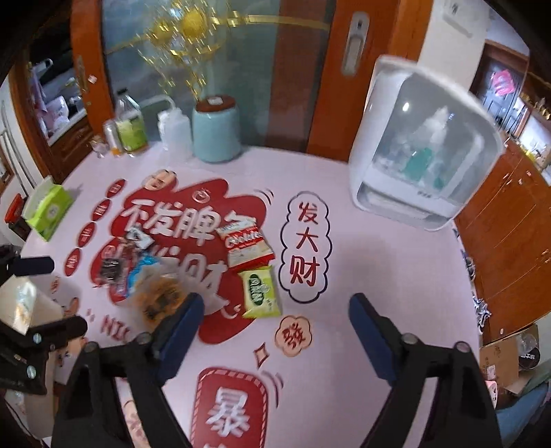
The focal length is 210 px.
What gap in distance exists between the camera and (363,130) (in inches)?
13.00

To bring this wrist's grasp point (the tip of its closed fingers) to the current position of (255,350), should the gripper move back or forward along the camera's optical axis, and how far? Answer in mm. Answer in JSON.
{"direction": "forward", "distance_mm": 113}

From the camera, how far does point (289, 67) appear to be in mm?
350

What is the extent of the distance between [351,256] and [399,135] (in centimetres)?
21.6

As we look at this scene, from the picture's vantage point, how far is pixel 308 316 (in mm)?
274

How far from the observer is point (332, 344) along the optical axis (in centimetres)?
25.3

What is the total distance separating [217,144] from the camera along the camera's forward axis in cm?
40.0

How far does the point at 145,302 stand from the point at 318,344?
0.755ft

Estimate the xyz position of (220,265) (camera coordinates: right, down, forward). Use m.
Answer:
(-0.084, 0.042, 0.305)

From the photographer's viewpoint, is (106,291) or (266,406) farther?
(106,291)

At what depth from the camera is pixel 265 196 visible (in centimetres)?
39.2

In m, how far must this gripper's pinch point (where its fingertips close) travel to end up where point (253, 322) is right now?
0.158

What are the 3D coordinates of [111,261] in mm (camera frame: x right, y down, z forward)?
(-271, 39, 265)

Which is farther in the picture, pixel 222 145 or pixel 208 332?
pixel 222 145

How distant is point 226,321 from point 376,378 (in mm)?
229

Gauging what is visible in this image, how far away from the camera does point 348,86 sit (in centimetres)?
34.5

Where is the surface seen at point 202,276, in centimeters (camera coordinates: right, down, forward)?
(-10.8, 5.8, 29.2)

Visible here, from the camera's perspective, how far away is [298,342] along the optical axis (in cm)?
25.3

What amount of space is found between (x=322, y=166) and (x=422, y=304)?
14.37 inches

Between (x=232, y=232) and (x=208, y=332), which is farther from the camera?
(x=232, y=232)

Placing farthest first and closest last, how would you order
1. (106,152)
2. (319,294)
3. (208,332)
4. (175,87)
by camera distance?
1. (106,152)
2. (175,87)
3. (319,294)
4. (208,332)

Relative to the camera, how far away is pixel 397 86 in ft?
0.648

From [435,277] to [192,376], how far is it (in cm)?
44.6

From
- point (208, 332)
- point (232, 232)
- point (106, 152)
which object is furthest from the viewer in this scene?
point (106, 152)

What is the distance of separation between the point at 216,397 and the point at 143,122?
2.000 feet

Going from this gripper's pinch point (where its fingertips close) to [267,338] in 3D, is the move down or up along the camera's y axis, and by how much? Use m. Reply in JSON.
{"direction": "down", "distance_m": 0.096}

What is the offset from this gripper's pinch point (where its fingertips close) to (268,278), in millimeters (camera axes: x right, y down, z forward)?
(-12, 19, 154)
